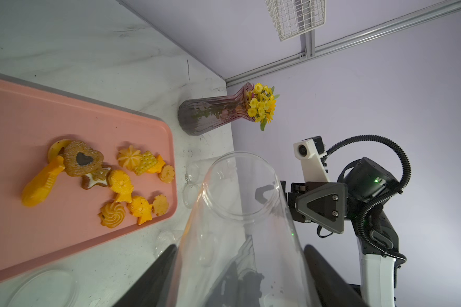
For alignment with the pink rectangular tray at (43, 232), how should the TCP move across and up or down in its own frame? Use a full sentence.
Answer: To line the gripper up with the pink rectangular tray at (43, 232) in its own frame, it should move 10.6 inches left and 4.2 inches down.
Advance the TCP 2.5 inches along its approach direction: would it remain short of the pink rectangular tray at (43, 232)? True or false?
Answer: True.
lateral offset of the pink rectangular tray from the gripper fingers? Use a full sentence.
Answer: In the left-right direction, the pink rectangular tray is displaced from the claw by 10.6 inches left.
